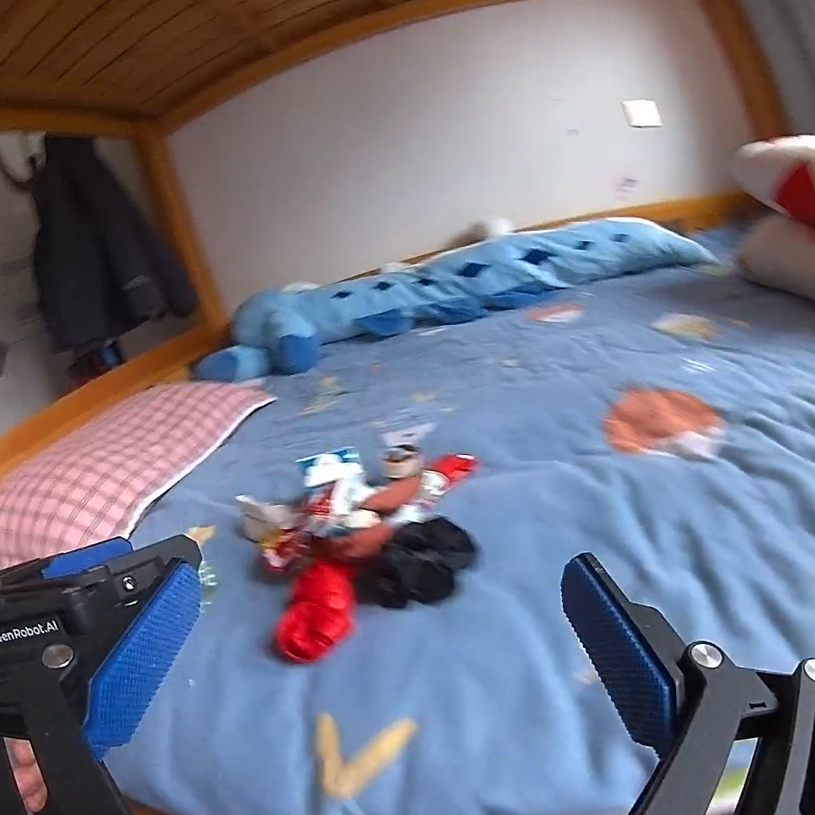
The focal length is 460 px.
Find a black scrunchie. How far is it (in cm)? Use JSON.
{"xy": [419, 562], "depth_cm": 32.0}
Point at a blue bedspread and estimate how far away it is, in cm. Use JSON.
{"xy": [768, 468], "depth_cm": 28.2}
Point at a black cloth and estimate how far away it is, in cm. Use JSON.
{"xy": [108, 273], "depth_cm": 108.8}
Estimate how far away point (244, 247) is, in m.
1.41
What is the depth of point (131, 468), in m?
0.63
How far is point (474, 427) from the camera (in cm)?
56.8
